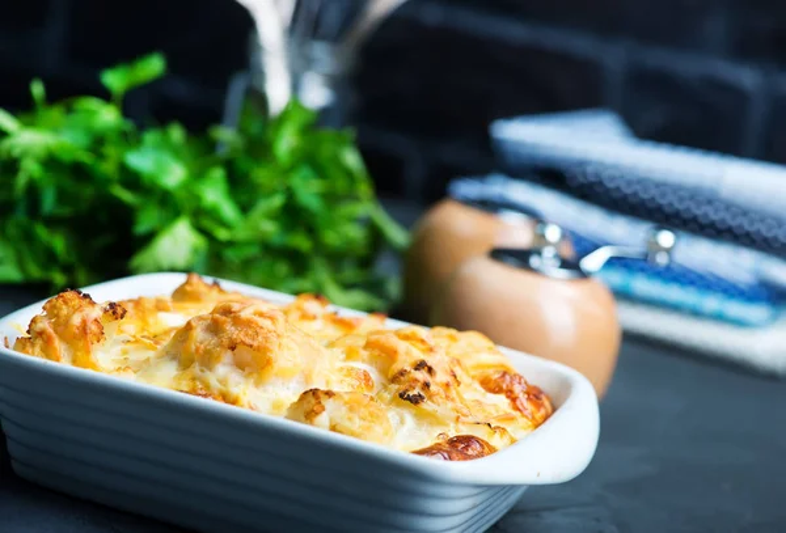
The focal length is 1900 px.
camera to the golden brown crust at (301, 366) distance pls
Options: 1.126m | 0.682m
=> 0.682m
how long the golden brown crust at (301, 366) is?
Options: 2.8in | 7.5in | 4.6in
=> 7.5in
